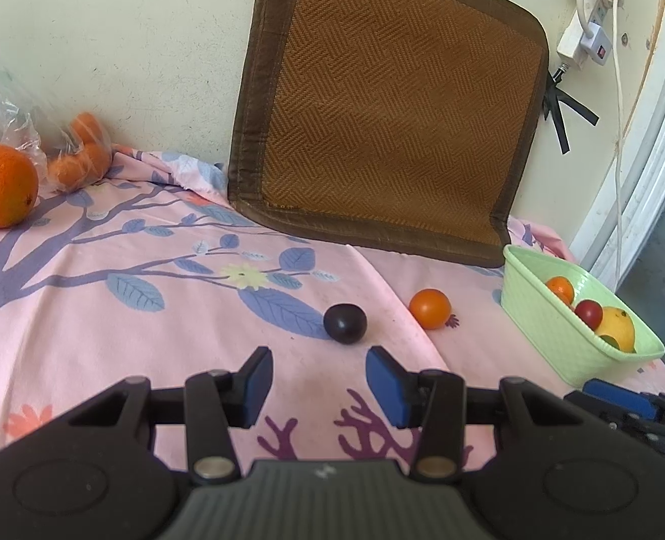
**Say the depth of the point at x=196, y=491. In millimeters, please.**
Around 51 mm.

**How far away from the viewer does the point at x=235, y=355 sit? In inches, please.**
Around 7 in.

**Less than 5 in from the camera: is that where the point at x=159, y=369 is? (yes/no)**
No.

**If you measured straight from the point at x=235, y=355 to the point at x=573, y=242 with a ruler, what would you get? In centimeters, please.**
Around 69 cm.

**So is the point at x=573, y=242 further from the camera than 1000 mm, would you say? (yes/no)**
No.

